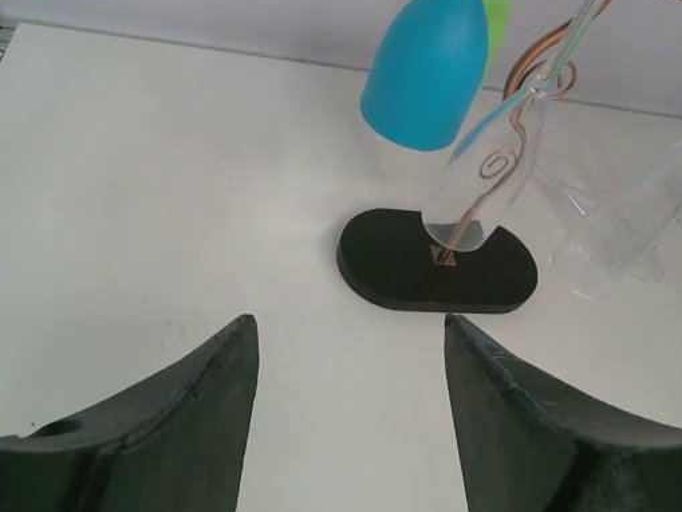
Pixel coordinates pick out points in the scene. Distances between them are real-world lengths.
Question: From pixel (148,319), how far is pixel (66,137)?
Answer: approx. 9.5 in

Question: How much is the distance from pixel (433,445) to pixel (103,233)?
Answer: approx. 13.8 in

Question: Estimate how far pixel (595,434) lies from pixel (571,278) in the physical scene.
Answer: approx. 22.7 in

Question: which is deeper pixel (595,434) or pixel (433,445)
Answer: pixel (433,445)

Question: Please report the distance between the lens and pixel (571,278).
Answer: approx. 23.2 in

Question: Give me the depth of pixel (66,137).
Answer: approx. 21.7 in

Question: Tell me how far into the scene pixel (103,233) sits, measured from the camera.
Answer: approx. 19.1 in

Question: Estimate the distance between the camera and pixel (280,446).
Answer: approx. 15.8 in

